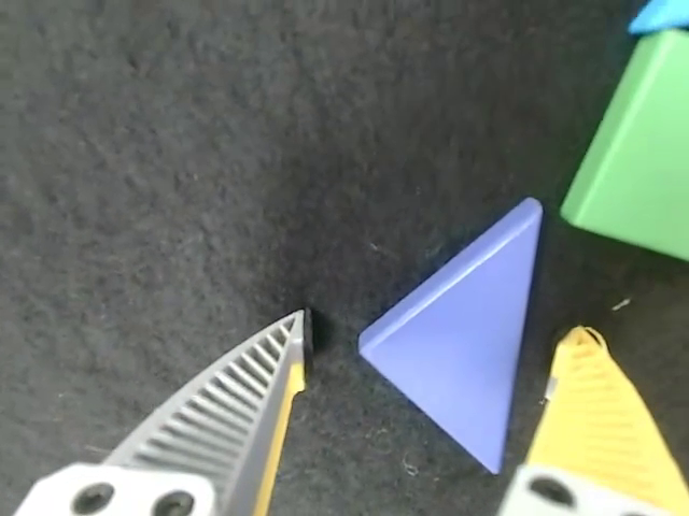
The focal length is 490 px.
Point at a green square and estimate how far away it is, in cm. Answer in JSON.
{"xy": [636, 161], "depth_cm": 8.7}
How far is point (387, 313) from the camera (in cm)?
10.8
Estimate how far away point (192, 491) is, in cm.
7.0
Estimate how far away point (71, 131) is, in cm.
9.5
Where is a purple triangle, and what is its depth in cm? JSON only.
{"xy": [464, 345], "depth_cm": 10.7}
